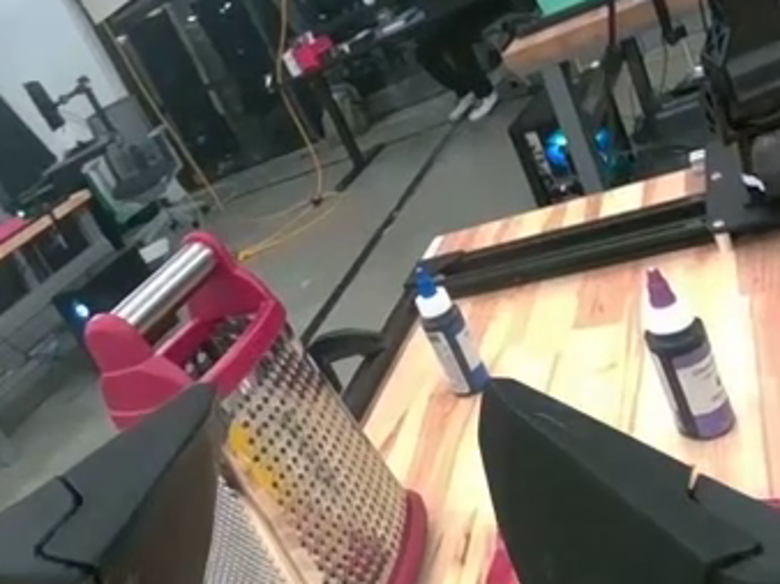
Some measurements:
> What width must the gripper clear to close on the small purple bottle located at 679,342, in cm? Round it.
A grasp on the small purple bottle located at 679,342 requires a jaw opening of about 3 centimetres.
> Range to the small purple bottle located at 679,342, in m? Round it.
Looking through the camera, the small purple bottle located at 679,342 is about 0.46 metres away.
